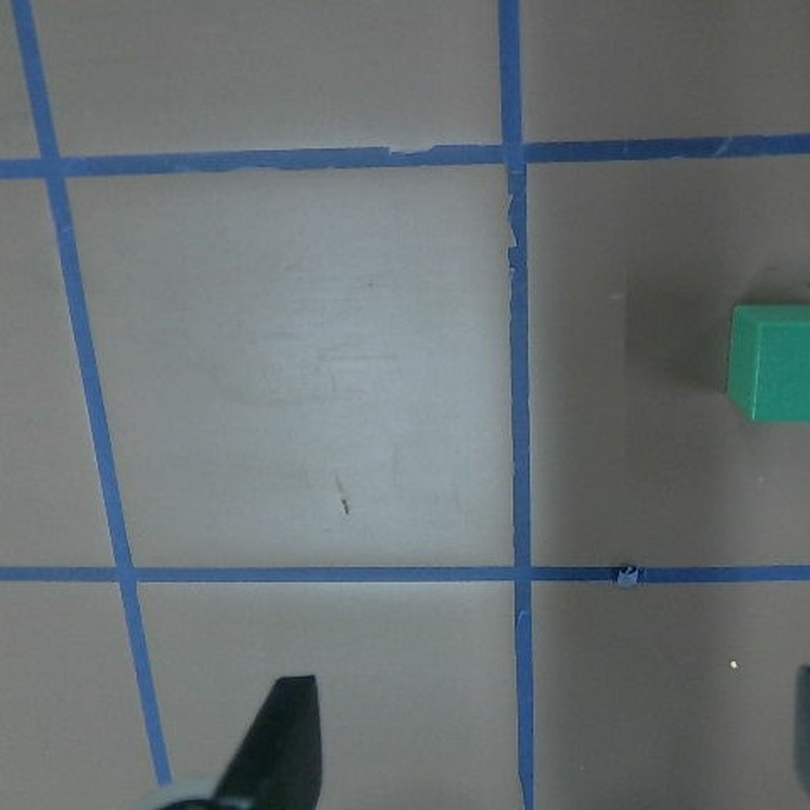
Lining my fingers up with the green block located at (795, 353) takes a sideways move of 5.1in right.
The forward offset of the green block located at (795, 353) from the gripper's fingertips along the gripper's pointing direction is 8.5in.
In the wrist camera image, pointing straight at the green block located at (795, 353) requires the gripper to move up.
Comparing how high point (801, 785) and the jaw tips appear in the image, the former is lower.
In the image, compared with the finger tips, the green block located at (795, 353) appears higher.
